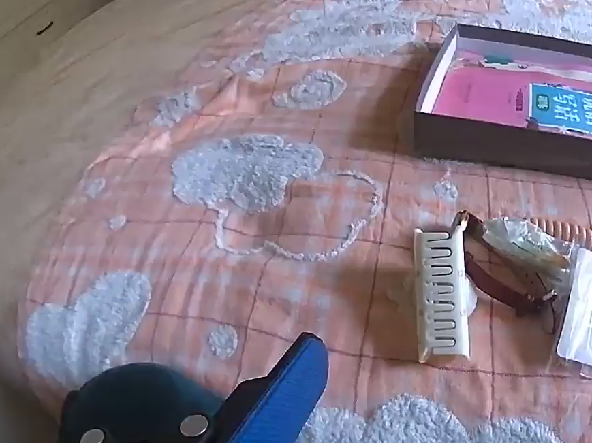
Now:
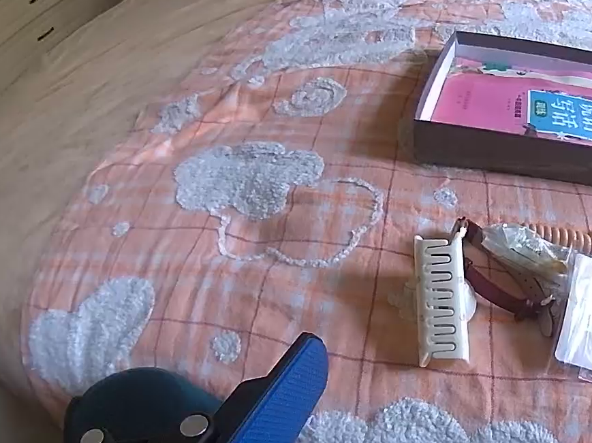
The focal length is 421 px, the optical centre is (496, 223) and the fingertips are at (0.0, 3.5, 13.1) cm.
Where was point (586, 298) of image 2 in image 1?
[589, 294]
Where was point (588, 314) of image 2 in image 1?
[590, 309]
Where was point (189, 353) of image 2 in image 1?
[185, 348]
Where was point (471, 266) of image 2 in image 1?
[472, 260]
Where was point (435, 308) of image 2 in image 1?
[435, 303]
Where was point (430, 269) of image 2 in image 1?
[430, 263]
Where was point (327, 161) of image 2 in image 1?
[326, 154]
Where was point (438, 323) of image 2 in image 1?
[438, 318]
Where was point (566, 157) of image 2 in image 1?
[568, 151]
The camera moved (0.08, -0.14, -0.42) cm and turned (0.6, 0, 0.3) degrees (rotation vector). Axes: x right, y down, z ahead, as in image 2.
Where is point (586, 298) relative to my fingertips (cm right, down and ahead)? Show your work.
Match in image 1: (589, 294)
Lens distortion: small
Corrected for the turn = (589, 294) rotated by (-0.6, 0, -0.3) degrees = (590, 298)
Shift in x = 590 - 586 = 4 px, too small to triangulate
Estimated depth ≈ 25.1 cm
Right of the camera ≈ 5.5 cm
Down from the camera ≈ 4.6 cm
From the fingertips = (right, down, depth) - fingertips = (5.5, 4.6, 25.1) - (0.0, 3.5, 13.1) = (5.5, 1.1, 12.0) cm
Between the fingers? no
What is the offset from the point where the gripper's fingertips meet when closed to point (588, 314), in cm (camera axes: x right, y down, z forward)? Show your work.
Match in image 1: (590, 309)
Lens distortion: small
Corrected for the turn = (590, 309) rotated by (-0.6, 0, -0.3) degrees = (591, 313)
Shift in x = 591 - 588 = 3 px, too small to triangulate
Estimated depth ≈ 24.8 cm
Right of the camera ≈ 5.6 cm
Down from the camera ≈ 5.5 cm
From the fingertips = (right, down, depth) - fingertips = (5.6, 5.5, 24.8) - (0.0, 3.5, 13.1) = (5.6, 2.0, 11.7) cm
Between the fingers? no
